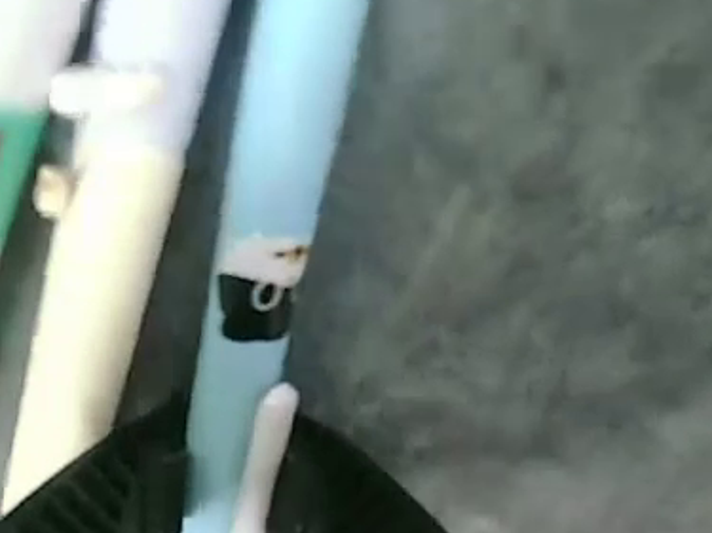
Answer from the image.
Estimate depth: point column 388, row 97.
Maybe 4.1 inches.
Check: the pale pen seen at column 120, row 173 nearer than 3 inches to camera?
Nope.
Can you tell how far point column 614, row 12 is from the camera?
Around 4.0 inches.
